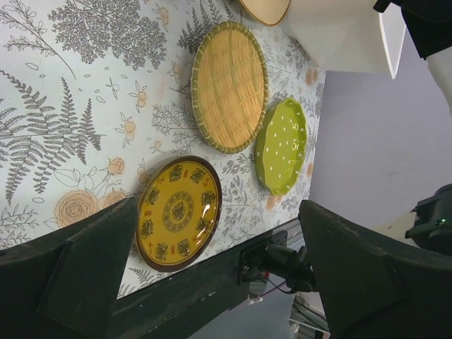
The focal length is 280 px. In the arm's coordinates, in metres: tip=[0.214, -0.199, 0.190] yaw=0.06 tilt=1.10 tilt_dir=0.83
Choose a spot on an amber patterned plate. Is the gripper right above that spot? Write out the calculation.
Amber patterned plate: at (181, 200)
Where the gripper would land: (64, 168)
Offset right in the image ~ 0.140 m
Offset up in the image ~ -0.065 m
Image right, in the arm's axes = (cos(yaw), sin(yaw)) = (cos(0.06), sin(0.06)) = (0.998, 0.060)
Image up, in the arm's axes = (-sin(yaw), cos(yaw)) = (-0.060, 0.998)
Move = offset right * image right + offset up * image up = 0.140 * (0.998, 0.060) + (-0.065) * (-0.060, 0.998) = (0.144, -0.056) m
New position = tip + move = (0.214, -0.199) + (0.144, -0.056) = (0.358, -0.255) m
Length of the move = sqrt(0.144**2 + (-0.056)**2) = 0.155 m
Lined up (within 0.02 m)? 0.155 >= 0.02, so no
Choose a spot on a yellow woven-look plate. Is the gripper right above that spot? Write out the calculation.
Yellow woven-look plate: at (229, 81)
Where the gripper would land: (64, 168)
Offset right in the image ~ 0.232 m
Offset up in the image ~ 0.094 m
Image right, in the arm's axes = (cos(yaw), sin(yaw)) = (cos(0.06), sin(0.06)) = (0.998, 0.060)
Image up, in the arm's axes = (-sin(yaw), cos(yaw)) = (-0.060, 0.998)
Move = offset right * image right + offset up * image up = 0.232 * (0.998, 0.060) + 0.094 * (-0.060, 0.998) = (0.226, 0.108) m
New position = tip + move = (0.214, -0.199) + (0.226, 0.108) = (0.440, -0.091) m
Length of the move = sqrt(0.226**2 + 0.108**2) = 0.250 m
Lined up (within 0.02 m)? 0.250 >= 0.02, so no
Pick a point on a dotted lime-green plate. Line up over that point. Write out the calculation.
Dotted lime-green plate: at (281, 137)
Where the gripper would land: (64, 168)
Offset right in the image ~ 0.411 m
Offset up in the image ~ 0.002 m
Image right, in the arm's axes = (cos(yaw), sin(yaw)) = (cos(0.06), sin(0.06)) = (0.998, 0.060)
Image up, in the arm's axes = (-sin(yaw), cos(yaw)) = (-0.060, 0.998)
Move = offset right * image right + offset up * image up = 0.411 * (0.998, 0.060) + 0.002 * (-0.060, 0.998) = (0.410, 0.027) m
New position = tip + move = (0.214, -0.199) + (0.410, 0.027) = (0.624, -0.172) m
Length of the move = sqrt(0.410**2 + 0.027**2) = 0.411 m
Lined up to begin with (within 0.02 m)? 0.411 >= 0.02, so no
